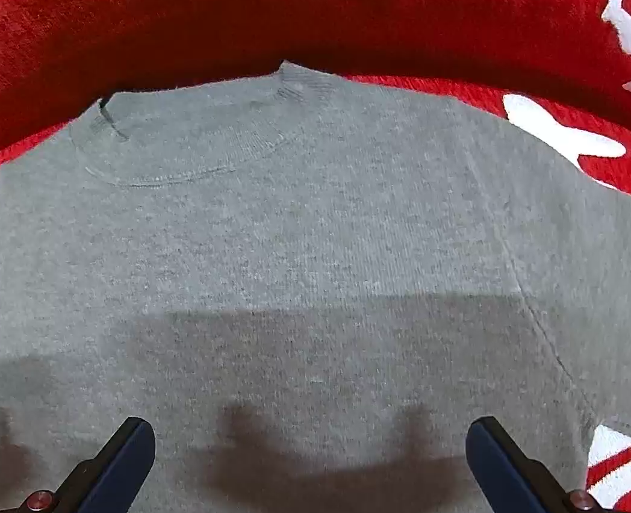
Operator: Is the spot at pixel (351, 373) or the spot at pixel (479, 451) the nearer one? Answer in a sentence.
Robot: The spot at pixel (351, 373) and the spot at pixel (479, 451) differ in depth, and the closer of them is the spot at pixel (479, 451).
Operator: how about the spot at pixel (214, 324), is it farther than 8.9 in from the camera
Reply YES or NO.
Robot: NO
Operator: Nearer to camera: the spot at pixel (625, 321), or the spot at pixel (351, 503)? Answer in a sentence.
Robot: Between the spot at pixel (625, 321) and the spot at pixel (351, 503), the lens is nearest to the spot at pixel (351, 503).
